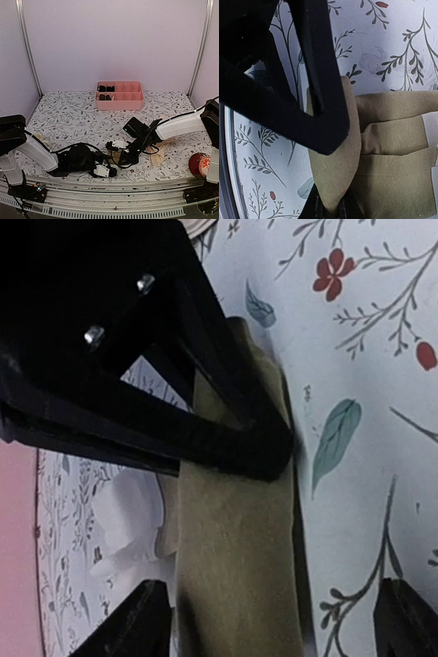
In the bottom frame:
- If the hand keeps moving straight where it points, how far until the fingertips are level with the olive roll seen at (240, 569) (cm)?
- Something like 1.0 centimeters.
